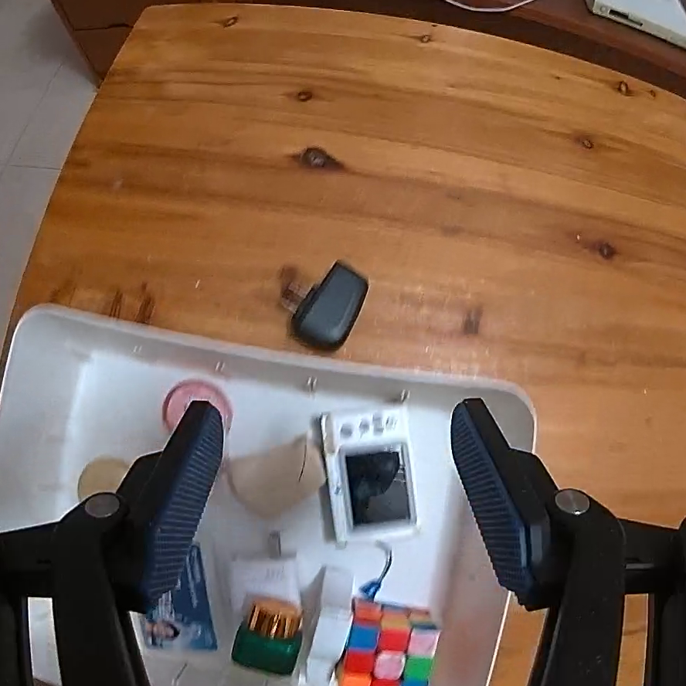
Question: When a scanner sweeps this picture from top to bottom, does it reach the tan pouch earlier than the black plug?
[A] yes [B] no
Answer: B

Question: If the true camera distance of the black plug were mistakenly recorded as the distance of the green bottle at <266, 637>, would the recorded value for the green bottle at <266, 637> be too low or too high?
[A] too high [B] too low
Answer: A

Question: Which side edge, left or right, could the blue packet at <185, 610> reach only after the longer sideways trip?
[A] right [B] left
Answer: A

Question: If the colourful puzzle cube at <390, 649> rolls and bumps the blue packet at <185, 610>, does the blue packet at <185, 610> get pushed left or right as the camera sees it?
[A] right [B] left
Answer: B

